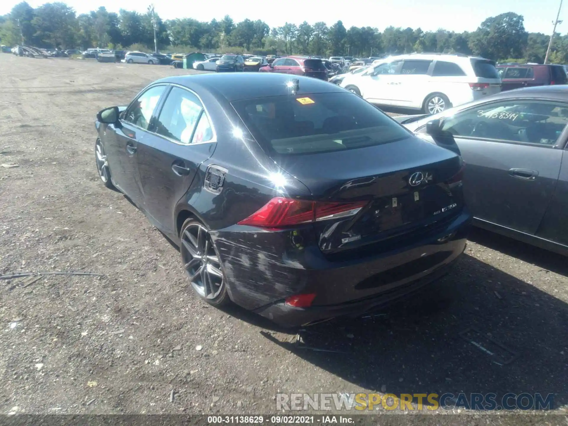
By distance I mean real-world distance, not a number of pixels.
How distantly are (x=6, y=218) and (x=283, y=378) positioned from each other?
3.93 meters

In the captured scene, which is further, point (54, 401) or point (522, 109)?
point (522, 109)

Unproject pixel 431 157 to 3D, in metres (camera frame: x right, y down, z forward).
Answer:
(1.00, -0.38, 2.99)

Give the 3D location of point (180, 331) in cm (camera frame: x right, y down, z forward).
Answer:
(-74, 84, 314)

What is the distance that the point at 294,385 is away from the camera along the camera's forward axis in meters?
2.67

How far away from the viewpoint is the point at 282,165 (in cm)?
269

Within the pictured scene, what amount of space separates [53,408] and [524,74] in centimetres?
1783

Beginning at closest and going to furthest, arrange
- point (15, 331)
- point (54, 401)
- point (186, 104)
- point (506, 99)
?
point (54, 401)
point (15, 331)
point (186, 104)
point (506, 99)

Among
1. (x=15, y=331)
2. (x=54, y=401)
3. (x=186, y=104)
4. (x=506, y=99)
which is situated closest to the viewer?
(x=54, y=401)

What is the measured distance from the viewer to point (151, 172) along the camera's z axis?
3922mm

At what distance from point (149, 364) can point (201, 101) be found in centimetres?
194

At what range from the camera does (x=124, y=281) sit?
12.4 ft

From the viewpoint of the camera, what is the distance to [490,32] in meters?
77.7

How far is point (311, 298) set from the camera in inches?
100

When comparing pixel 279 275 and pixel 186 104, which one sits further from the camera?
pixel 186 104

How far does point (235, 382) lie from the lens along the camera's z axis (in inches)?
106

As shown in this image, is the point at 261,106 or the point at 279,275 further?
the point at 261,106

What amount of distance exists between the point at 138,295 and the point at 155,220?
79cm

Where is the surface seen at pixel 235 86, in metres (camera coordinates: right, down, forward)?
(-0.39, -1.00, 3.52)

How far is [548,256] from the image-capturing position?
14.1 ft

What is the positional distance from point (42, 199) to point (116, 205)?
37.8 inches

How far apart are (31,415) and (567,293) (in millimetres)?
3920

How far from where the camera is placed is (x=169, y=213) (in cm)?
369
